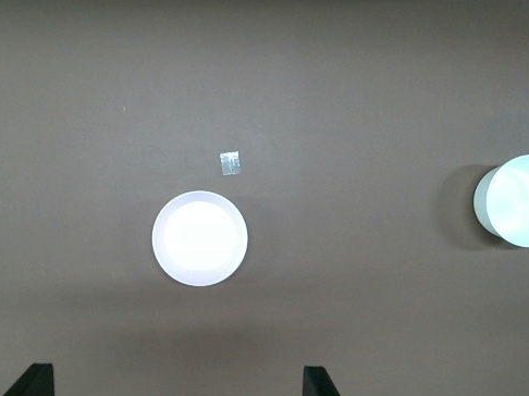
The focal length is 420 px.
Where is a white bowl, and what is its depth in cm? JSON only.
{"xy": [516, 200], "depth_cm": 56.2}
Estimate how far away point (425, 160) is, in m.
0.57
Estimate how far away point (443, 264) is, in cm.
57.8
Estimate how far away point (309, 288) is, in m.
0.58
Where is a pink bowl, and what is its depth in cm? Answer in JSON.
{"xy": [200, 238], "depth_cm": 56.9}
